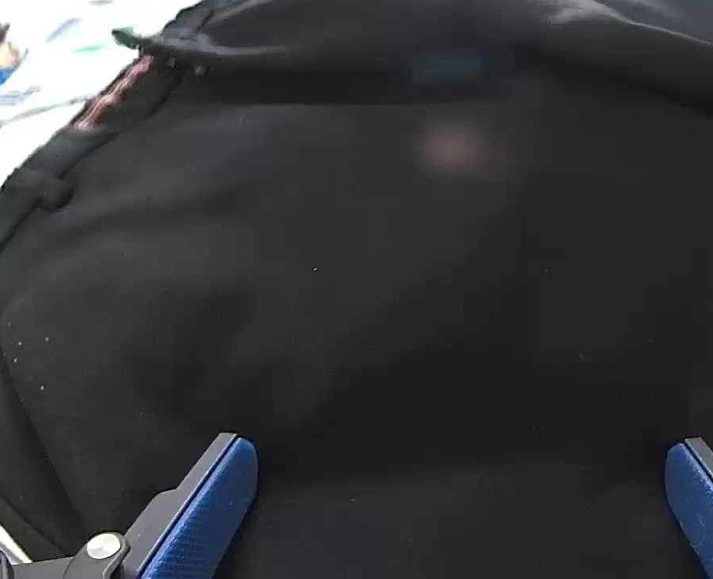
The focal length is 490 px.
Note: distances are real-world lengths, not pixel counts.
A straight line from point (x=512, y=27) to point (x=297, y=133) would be nine centimetres long.
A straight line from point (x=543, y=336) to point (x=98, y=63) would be thirty-four centimetres long.
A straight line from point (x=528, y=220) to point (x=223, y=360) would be nine centimetres long.
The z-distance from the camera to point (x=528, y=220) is thirteen centimetres.
